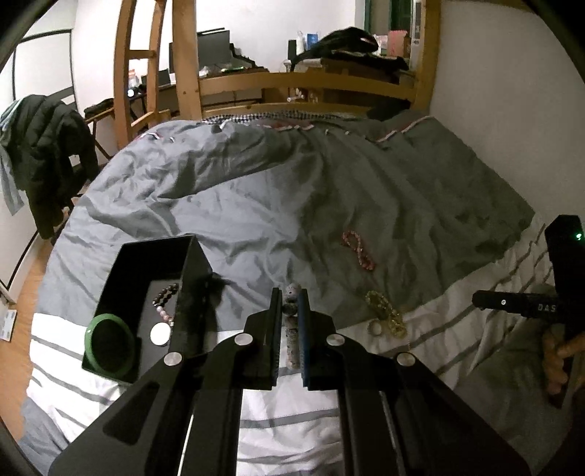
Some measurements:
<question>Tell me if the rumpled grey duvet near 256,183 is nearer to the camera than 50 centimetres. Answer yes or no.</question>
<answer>Yes.</answer>
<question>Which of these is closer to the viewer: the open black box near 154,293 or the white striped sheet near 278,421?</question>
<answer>The white striped sheet.</answer>
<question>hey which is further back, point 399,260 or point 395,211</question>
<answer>Point 395,211.</answer>
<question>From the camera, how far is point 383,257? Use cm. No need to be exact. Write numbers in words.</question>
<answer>Thirty-two centimetres.</answer>
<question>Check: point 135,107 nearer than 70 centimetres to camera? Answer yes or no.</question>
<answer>No.</answer>
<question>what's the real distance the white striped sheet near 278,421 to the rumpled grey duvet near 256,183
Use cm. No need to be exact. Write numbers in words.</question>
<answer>Thirty-six centimetres.</answer>
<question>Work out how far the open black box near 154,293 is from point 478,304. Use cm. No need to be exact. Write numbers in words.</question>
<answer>Forty centimetres.</answer>
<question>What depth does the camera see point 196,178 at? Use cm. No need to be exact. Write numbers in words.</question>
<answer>Thirty-nine centimetres.</answer>
